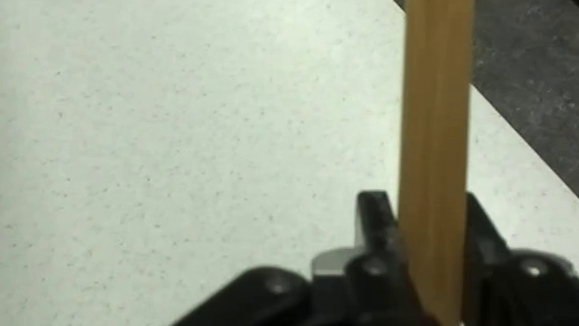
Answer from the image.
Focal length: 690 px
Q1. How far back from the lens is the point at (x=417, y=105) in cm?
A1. Approximately 14.3 cm.

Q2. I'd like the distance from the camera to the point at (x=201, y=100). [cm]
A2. Approximately 43.1 cm.

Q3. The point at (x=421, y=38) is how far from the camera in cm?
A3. Approximately 14.2 cm.

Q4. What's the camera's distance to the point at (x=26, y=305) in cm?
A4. Approximately 36.9 cm.

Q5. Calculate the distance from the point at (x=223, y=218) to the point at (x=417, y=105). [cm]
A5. Approximately 24.3 cm.

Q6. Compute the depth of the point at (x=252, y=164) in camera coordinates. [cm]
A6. Approximately 39.1 cm.

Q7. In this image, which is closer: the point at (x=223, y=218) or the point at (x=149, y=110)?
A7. The point at (x=223, y=218).

